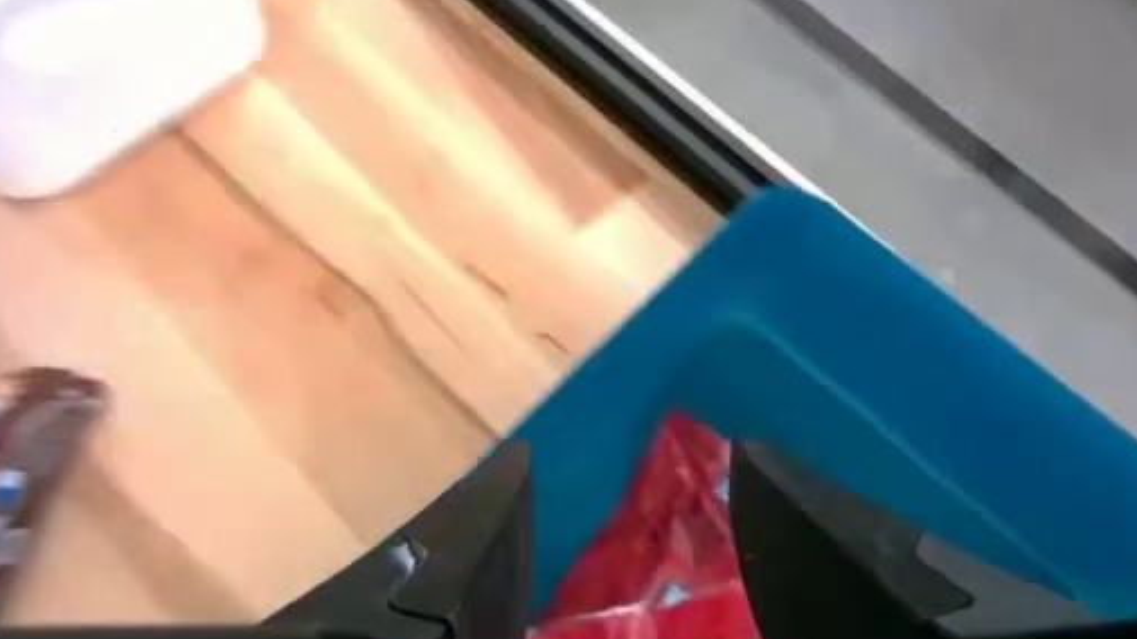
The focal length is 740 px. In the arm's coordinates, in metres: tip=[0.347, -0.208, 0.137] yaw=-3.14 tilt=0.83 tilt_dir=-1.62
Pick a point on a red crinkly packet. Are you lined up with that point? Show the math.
Red crinkly packet: at (642, 631)
Where the gripper would land if lowered vertically: (596, 602)
Gap right in the image ≈ 0.013 m
Gap up in the image ≈ -0.008 m
Image right, in the arm's axes = (cos(yaw), sin(yaw)) = (cos(-3.14), sin(-3.14)) = (-1.000, -0.002)
Image up, in the arm's axes = (-sin(yaw), cos(yaw)) = (0.002, -1.000)
Move = gap right × image right + gap up × image up = 0.013 × (-1.000, -0.002) + (-0.008) × (0.002, -1.000) = (-0.013, 0.008) m
Goal = tip + move = (0.347, -0.208) + (-0.013, 0.008) = (0.334, -0.200) m
Length of the move = √((-0.013)² + 0.008²) = 0.015 m
Lined up (within 0.02 m)? 0.015 < 0.02, so yes
